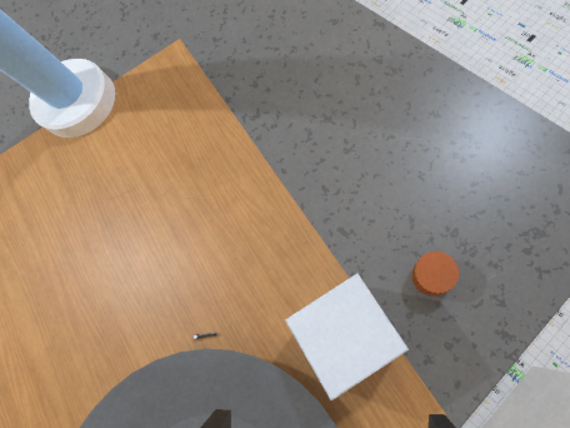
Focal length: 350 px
Where is the cap left-right relative to the gripper fingers, and how far? (in meters) A rough figure will do.
Answer: right by 0.09
Is the cap still farther away than 0.098 m along the line the tool tip is pointing? Write 1 for yes and 0 for no.
Answer: 1
Please find the distance between the block and the gripper's fingertips. (in meters) A rough figure will do. Number only.
Answer: 0.11
In the image seen by the wrist camera, must the arm shift upward or downward to aim at the cap?
Answer: up
Tell me whether the jaws would still fall short of the surface at (x=275, y=309) once pushed 0.4 m along their axis. Write 1 for yes and 0 for no.
Answer: 0
What two moves in the plane perpendicular to the gripper's axis would put the TCP in line with the surface at (x=275, y=309)? (in meters) A rough figure will do.
Answer: left by 0.05; up by 0.00
Lateral shift needed to align the end effector with the surface at (x=59, y=290)? (in meters) A rough figure will do.
Answer: left by 0.26
Could you estimate how far the surface at (x=53, y=419) is from the fingertips of the gripper? (in meters) A rough figure will do. Number only.
Answer: 0.31
